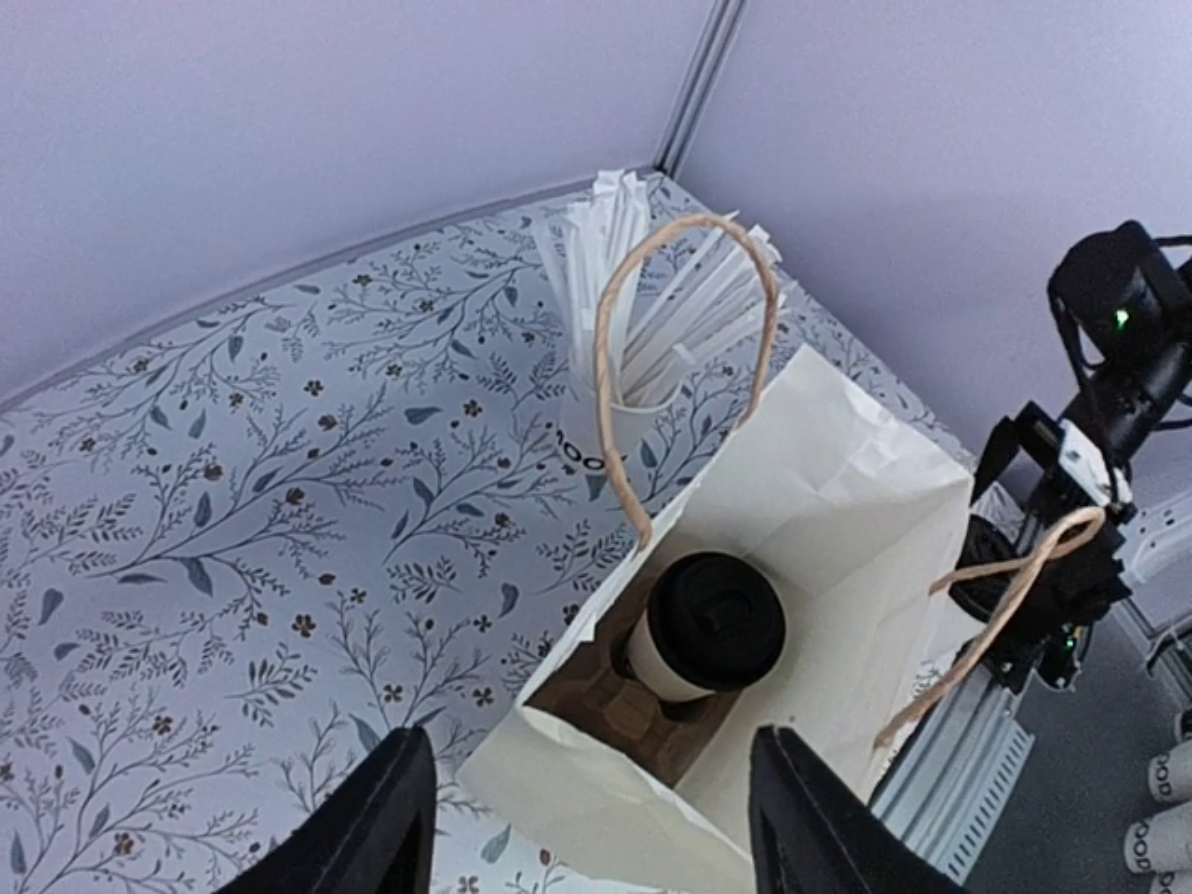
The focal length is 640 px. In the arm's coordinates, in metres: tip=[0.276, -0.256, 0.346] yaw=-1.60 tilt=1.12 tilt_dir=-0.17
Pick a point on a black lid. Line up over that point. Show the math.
Black lid: pixel (717, 623)
Spot straight below the gripper: (448, 825)
Gap right in the picture ≈ 0.136 m
Gap up in the picture ≈ 0.114 m
Picture right, in the arm's axes = (cos(yaw), sin(yaw)) = (cos(-1.60), sin(-1.60)) = (-0.029, -1.000)
Picture up, in the arm's axes = (-sin(yaw), cos(yaw)) = (1.000, -0.029)
Move = gap right · picture right + gap up · picture up = 0.136 · (-0.029, -1.000) + 0.114 · (1.000, -0.029) = (0.110, -0.139) m
Goal = tip + move = (0.276, -0.256) + (0.110, -0.139) = (0.386, -0.395) m
Length of the move = √(0.110² + (-0.139)²) = 0.177 m
Already lined up (within 0.02 m)? 0.177 ≥ 0.02, so no
